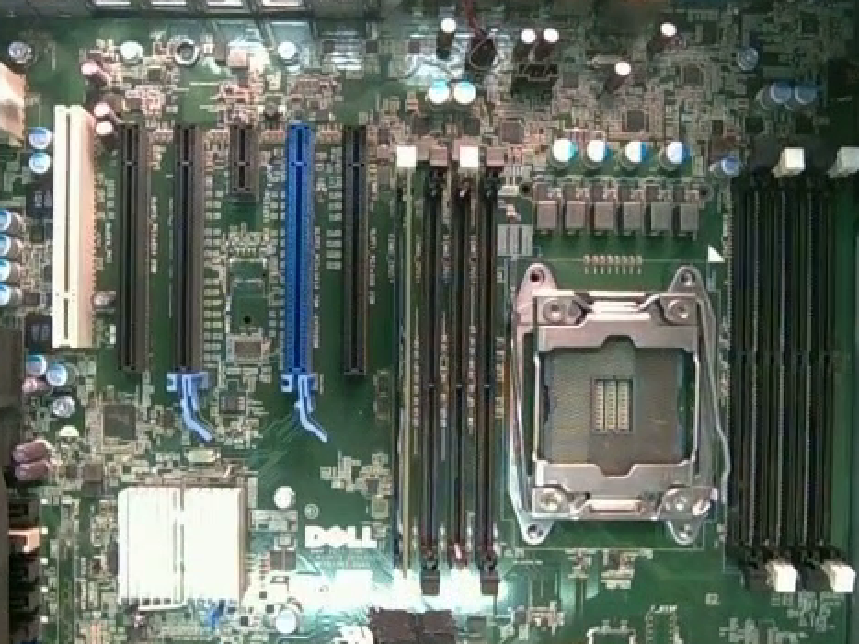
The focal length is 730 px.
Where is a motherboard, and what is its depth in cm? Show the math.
Location: (403, 310)
Edges: (27, 366), (846, 372)
Span in pixels = sqrt((846 - 27)^2 + (372 - 366)^2) = 819 px
Physical span ≈ 30.5 cm
Distance = focal length * physical span / span in pixels = 730 * 30.5 / 819 = 27.2 cm
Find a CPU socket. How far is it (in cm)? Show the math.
Location: (615, 420)
Edges: (616, 291), (616, 519)
Span in pixels = 519 - 291 = 228 px
Physical span ≈ 8.4 cm
Distance = focal length * physical span / span in pixels = 730 * 8.4 / 228 = 26.9 cm
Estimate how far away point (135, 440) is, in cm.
27.2
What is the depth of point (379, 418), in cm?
27.2
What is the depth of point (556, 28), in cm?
27.0
